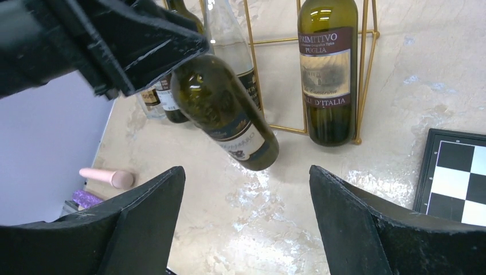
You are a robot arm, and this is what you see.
Could you work out how far sideways the hand needs to shift to line up with the wine bottle at (328, 16)? Answer: right by 9.7 cm
Distance from the jaw tips to the wine bottle at (328, 16) along the approach axis? Answer: 22.1 cm
